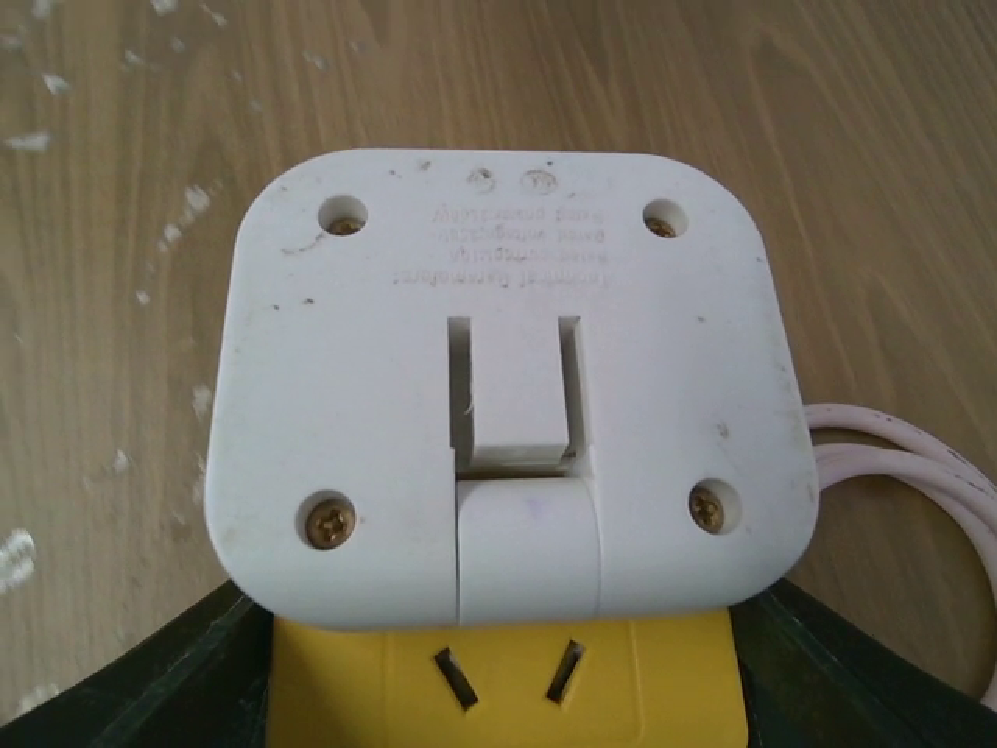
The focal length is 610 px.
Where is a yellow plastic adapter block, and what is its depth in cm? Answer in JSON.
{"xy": [499, 680], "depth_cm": 7.0}
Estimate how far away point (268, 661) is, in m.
0.077
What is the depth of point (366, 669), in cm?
7.0
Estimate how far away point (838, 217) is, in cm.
21.0
